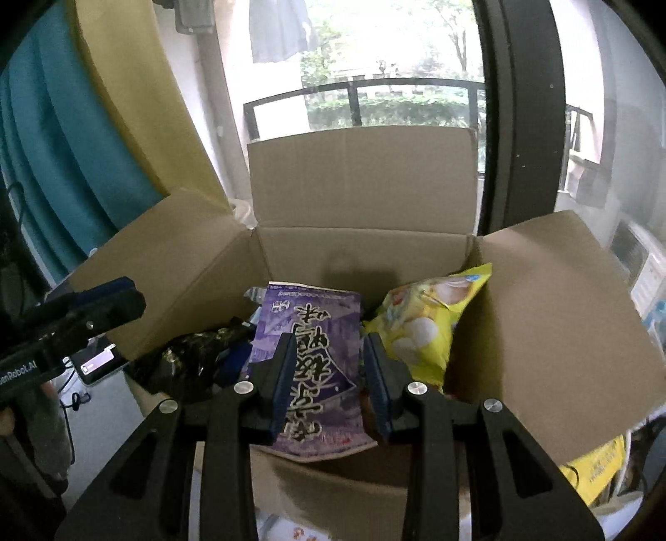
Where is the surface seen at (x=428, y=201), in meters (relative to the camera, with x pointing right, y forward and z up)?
(0.102, 0.239, 0.073)

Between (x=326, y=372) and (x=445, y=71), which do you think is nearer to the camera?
(x=326, y=372)

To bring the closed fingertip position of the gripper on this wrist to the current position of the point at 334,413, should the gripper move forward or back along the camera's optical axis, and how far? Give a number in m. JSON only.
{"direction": "forward", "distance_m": 0.044}

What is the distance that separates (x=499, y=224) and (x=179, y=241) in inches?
13.64

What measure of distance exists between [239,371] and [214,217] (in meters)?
0.193

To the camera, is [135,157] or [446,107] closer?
[135,157]

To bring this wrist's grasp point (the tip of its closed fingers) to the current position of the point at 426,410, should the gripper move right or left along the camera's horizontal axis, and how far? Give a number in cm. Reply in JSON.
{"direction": "right", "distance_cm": 2.9}

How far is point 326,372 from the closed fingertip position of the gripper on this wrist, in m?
0.080

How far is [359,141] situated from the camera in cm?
23.9

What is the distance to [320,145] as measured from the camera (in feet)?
0.835

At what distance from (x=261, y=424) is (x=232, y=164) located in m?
1.850

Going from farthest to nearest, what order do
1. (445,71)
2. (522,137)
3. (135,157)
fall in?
(445,71)
(135,157)
(522,137)

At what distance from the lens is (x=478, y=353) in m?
0.155

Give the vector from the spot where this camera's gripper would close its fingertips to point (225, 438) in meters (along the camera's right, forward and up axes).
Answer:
(-0.028, -0.075, -0.008)

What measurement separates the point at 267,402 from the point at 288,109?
5.964 feet

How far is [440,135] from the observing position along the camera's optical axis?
0.208 metres

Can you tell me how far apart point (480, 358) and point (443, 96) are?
167.5cm

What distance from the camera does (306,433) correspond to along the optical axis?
0.534ft

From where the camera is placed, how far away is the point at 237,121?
56.29 inches

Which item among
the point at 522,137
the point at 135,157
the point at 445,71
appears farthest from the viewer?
the point at 445,71

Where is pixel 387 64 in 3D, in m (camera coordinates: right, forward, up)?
(0.372, 1.163, 1.289)

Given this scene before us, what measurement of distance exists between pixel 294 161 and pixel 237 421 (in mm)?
269

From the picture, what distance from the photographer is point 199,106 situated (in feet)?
3.987

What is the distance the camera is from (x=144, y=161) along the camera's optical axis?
0.236 metres

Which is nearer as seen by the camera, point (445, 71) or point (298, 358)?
point (298, 358)

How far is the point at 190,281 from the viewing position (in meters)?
0.242

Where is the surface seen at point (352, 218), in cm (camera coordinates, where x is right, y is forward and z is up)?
(2.8, 27.6, 6.0)
